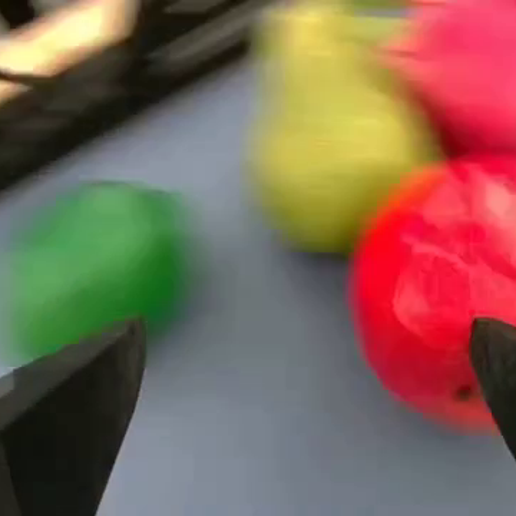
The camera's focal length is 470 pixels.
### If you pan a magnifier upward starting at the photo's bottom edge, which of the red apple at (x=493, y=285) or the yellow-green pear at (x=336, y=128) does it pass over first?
The red apple.

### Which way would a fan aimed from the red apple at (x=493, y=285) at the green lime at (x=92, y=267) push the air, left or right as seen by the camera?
Left.

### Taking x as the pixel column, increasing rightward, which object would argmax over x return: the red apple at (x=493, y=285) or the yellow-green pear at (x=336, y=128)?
The red apple.

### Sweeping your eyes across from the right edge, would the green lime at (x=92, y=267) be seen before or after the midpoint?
After.

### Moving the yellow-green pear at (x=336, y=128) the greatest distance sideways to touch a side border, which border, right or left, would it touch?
Left.

